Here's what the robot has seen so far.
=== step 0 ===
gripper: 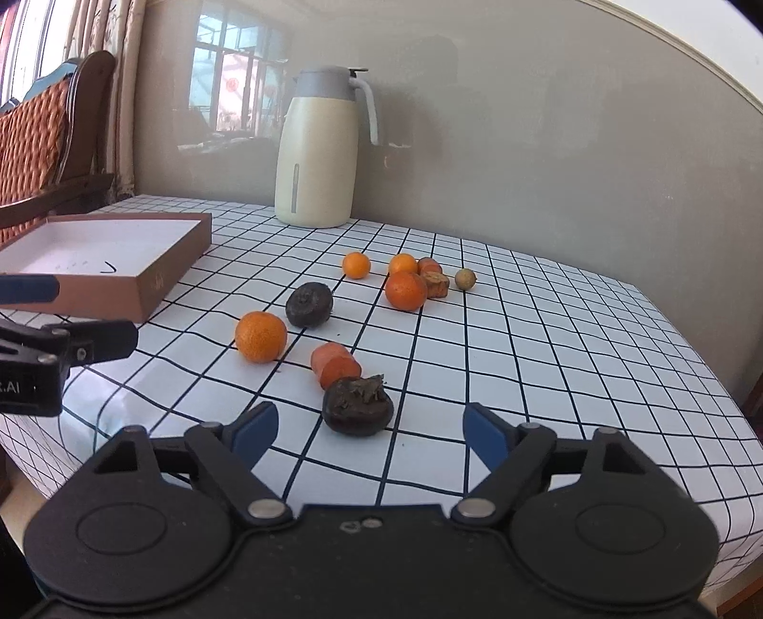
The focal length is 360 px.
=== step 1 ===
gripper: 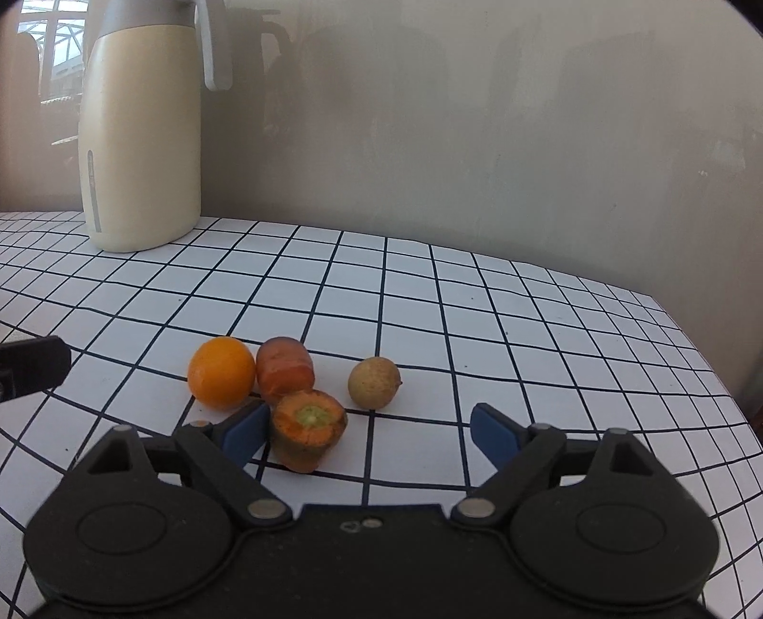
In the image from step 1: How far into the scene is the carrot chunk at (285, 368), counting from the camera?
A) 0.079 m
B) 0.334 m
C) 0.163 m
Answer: C
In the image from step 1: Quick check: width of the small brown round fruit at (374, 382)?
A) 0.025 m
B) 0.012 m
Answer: A
